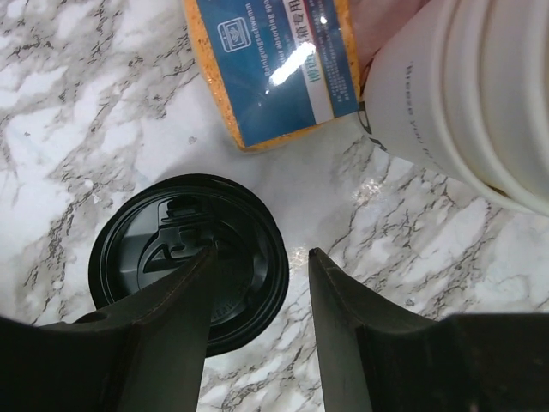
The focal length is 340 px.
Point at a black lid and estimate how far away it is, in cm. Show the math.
Location: (187, 214)
Endpoints: (110, 220), (284, 296)
Size in pixels = √((284 - 110)² + (296 - 220)²) = 190 px
Physical size ≈ 9.4 cm
Distance from the camera = focal length · physical size / size in pixels = 340 · 9.4 / 190 = 16.8 cm
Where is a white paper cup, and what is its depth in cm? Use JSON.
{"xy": [513, 77], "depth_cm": 6.5}
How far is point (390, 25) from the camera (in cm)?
19.1
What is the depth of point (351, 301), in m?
0.084
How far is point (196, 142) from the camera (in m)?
0.194
